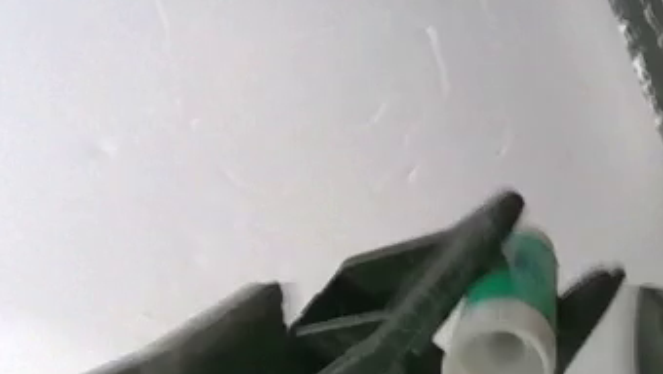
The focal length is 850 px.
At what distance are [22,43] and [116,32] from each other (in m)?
0.065

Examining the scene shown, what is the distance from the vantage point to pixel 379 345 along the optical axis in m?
0.179

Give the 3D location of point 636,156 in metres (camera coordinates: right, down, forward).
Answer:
(0.279, -0.028, 0.739)

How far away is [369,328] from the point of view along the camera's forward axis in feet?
0.660

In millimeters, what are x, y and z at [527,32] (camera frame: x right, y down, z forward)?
(170, -134, 716)

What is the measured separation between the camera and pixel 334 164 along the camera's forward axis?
0.714 m

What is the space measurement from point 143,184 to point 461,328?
1.899 ft

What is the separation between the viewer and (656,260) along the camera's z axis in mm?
754

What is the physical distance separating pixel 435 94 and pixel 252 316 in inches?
23.58

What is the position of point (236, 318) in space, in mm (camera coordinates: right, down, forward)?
(-13, 19, 129)

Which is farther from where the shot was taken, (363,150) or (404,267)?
(363,150)

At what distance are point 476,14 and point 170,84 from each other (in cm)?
25.4

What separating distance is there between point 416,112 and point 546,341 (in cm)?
57.9

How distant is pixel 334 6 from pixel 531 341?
1.912 ft

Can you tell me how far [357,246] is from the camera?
2.376 feet

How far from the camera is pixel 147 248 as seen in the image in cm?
70.7

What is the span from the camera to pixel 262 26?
0.696 meters

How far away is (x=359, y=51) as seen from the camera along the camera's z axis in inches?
27.74

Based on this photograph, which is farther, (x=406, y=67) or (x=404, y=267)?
(x=406, y=67)

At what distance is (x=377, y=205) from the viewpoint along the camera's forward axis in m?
0.721
